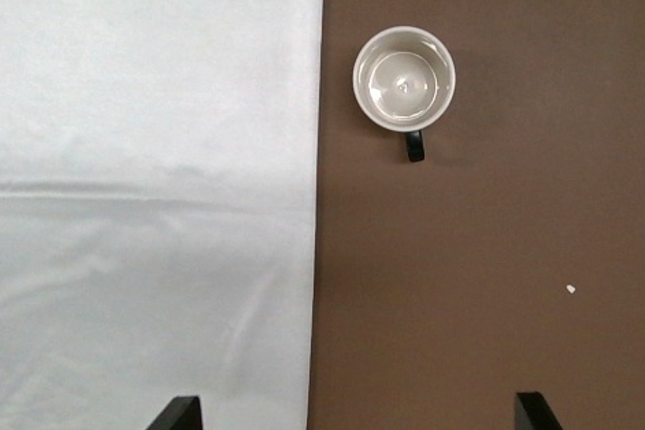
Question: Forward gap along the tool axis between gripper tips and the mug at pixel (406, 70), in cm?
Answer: About 41.7 cm along the axis.

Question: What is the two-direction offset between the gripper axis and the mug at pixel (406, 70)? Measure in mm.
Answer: It's 26 mm right and 159 mm up.

